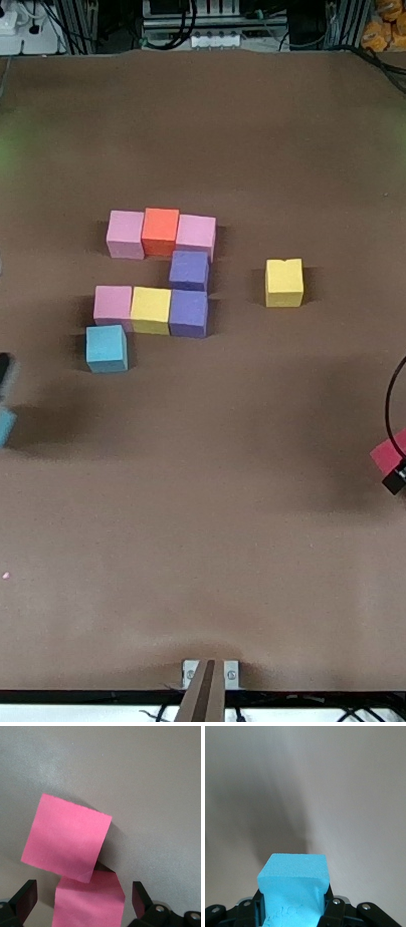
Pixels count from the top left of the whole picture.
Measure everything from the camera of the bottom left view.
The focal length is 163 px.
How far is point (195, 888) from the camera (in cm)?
20.1
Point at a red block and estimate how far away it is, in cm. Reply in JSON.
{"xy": [90, 904], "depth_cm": 13.5}
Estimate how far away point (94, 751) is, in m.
0.185
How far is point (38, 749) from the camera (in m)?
0.184
